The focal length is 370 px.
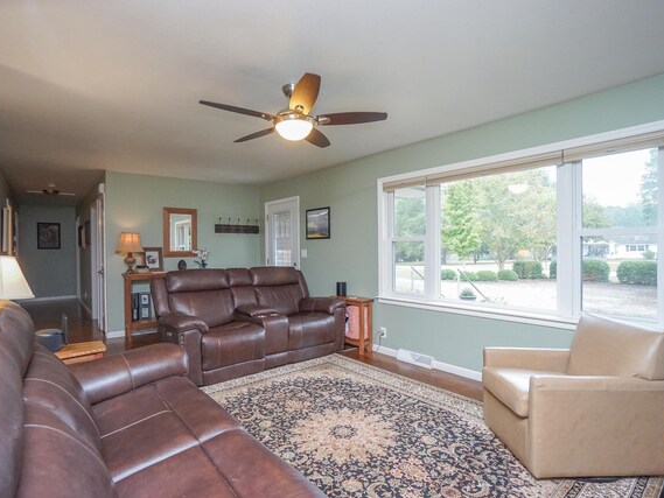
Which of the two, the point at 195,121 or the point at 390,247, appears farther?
the point at 390,247

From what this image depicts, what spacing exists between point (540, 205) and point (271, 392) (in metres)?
2.76

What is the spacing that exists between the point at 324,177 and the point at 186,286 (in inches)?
92.9

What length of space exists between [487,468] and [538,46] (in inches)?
92.7

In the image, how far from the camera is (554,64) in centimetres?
231

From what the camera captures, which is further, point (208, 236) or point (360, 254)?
point (208, 236)

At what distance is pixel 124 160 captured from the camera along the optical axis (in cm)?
455

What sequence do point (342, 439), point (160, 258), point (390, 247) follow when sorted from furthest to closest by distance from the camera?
point (160, 258) → point (390, 247) → point (342, 439)

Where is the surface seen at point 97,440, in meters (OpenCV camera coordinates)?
(-0.85, 0.69, 1.32)

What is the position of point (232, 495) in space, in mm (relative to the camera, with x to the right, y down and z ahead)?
(-299, 739, 1106)

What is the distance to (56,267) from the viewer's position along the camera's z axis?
9.20 metres

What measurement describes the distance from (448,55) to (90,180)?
5.81m

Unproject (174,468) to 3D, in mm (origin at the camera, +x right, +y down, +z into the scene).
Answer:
(-538, 748, 1253)

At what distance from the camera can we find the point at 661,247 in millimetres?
2525

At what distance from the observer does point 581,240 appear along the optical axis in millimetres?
2918

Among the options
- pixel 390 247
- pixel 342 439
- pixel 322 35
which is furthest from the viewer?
pixel 390 247

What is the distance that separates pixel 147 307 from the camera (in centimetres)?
530

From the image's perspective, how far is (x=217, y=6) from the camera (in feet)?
5.62

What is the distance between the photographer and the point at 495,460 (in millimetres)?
2100

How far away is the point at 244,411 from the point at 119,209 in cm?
386

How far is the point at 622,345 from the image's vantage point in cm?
207

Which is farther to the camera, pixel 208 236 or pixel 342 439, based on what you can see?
pixel 208 236

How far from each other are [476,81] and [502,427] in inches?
88.0
